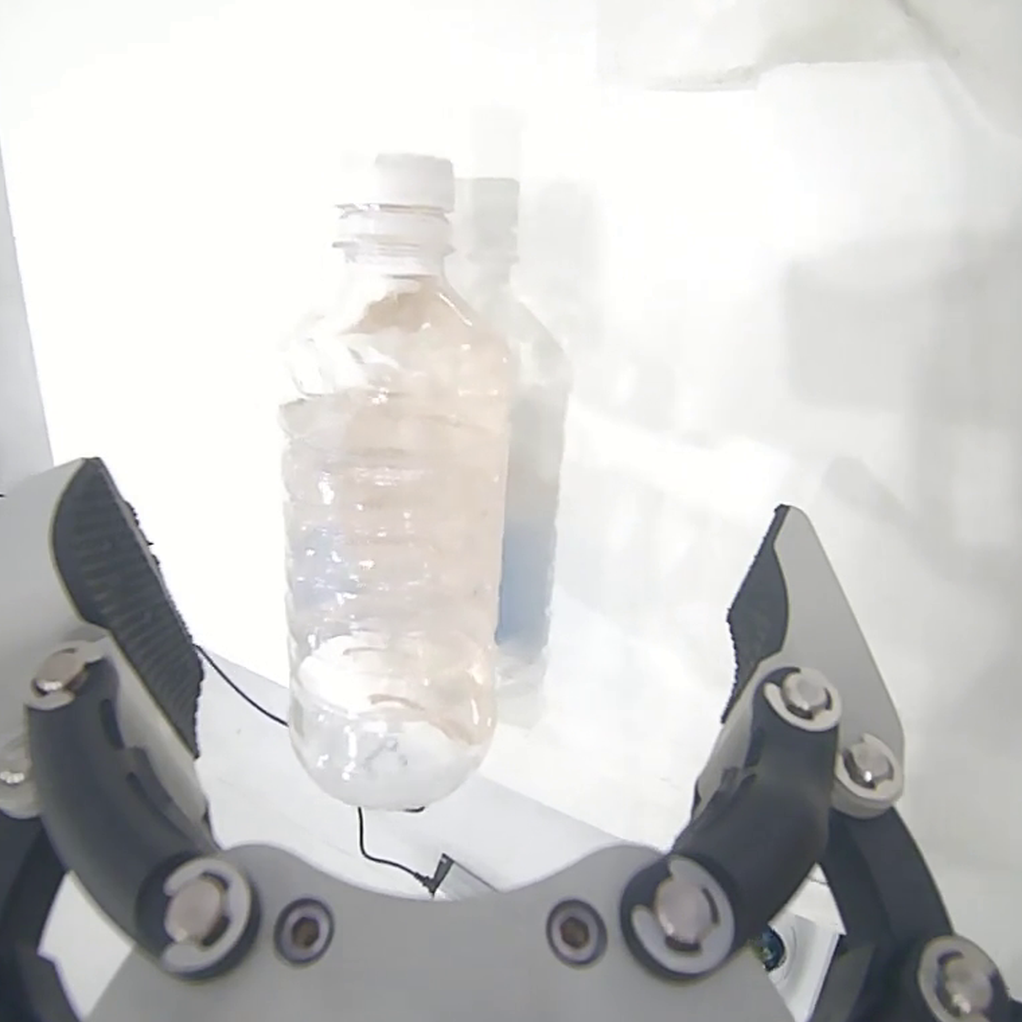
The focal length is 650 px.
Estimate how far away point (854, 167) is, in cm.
13.7
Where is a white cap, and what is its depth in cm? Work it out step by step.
Pixel: (397, 179)
Edge pixels: (351, 177), (453, 185)
Size in the image = √((453 − 351)² + (185 − 177)²) = 102 px
Actual size ≈ 2.4 cm
Depth = focal length × actual size / size in the image = 650 × 2.4 / 102 = 15.3 cm
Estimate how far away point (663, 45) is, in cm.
14.7
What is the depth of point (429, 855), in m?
1.22
